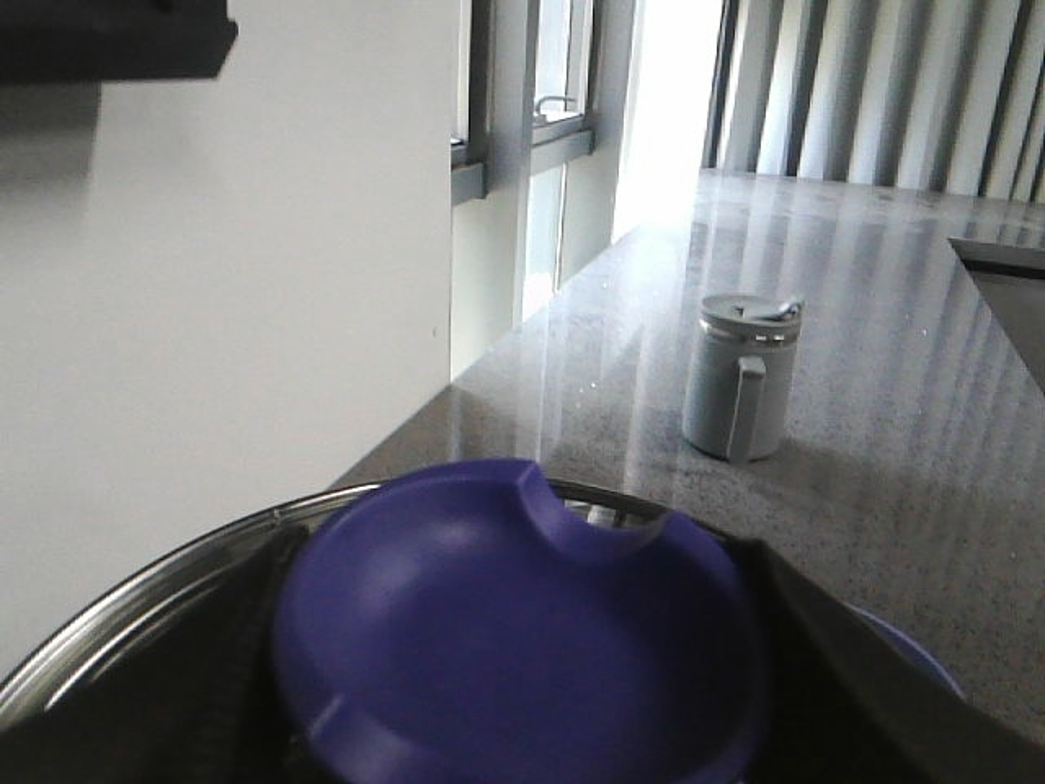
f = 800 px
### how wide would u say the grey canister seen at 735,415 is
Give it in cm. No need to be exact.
approx. 8 centimetres

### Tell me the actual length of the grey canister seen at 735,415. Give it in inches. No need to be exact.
approx. 6 inches

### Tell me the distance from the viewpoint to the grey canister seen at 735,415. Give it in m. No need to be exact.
approx. 0.66 metres

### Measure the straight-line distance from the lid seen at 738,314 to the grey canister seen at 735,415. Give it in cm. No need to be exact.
approx. 9 centimetres

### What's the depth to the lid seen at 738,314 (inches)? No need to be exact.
approx. 27 inches

